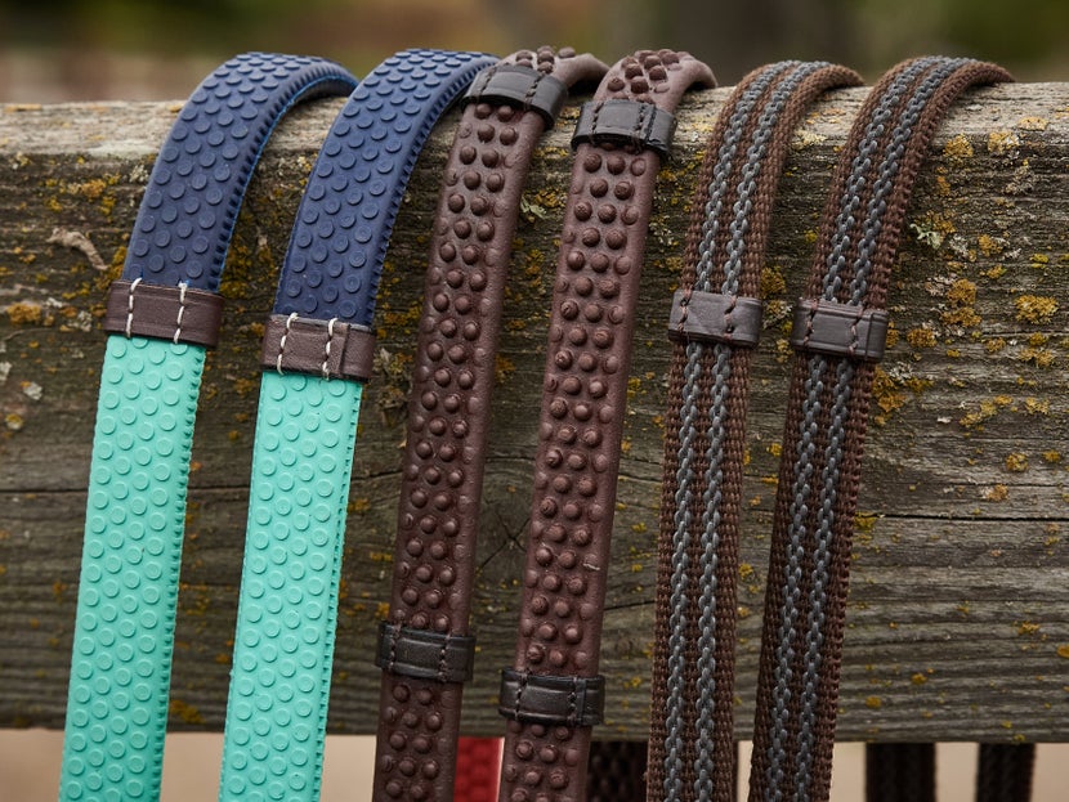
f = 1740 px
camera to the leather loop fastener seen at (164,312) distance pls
361 mm.
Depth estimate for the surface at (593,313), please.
349 mm.
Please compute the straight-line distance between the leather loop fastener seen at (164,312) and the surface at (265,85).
55 mm.
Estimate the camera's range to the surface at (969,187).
354 mm.
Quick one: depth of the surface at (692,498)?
351 mm.
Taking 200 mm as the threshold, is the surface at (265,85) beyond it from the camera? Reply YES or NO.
YES.
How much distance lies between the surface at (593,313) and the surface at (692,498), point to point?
42 mm.
